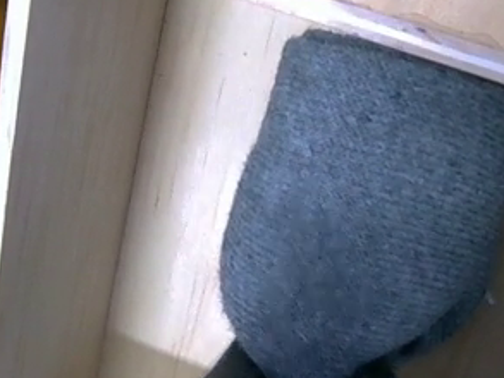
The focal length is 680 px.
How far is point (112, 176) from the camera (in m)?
0.145
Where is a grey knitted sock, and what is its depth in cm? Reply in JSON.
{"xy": [363, 237], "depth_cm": 10.9}
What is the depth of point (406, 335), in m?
0.115
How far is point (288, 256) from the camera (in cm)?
11.3
